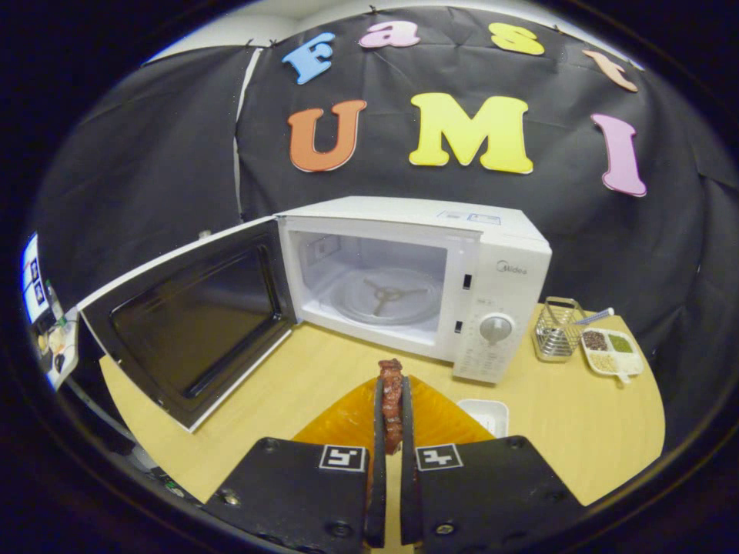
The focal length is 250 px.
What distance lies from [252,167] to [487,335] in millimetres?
1028

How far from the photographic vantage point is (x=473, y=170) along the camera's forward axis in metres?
0.58

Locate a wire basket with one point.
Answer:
(556, 331)

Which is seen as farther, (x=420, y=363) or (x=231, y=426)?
(x=420, y=363)

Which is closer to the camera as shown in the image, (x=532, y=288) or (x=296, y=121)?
(x=532, y=288)

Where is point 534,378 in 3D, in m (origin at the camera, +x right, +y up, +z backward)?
(0.270, -0.190, -0.302)

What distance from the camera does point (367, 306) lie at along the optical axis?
1.564 feet

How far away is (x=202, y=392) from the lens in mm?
255

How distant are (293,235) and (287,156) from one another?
22.52 inches

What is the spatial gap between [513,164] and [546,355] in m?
0.55

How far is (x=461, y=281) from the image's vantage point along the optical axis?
0.30 meters

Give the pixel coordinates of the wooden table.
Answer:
(580, 438)

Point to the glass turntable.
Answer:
(388, 296)

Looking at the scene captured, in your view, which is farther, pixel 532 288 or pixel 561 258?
pixel 561 258

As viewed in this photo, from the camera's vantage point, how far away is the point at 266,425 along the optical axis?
252 millimetres

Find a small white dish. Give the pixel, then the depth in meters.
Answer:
(484,415), 0.232 meters

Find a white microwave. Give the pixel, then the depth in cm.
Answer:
[503, 254], 23.6 cm

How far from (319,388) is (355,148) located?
0.74m

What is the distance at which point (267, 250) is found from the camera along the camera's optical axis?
385 millimetres

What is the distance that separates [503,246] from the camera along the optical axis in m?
0.23

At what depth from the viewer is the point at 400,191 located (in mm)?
688

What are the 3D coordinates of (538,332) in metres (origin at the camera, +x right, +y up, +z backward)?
(0.338, -0.124, -0.394)
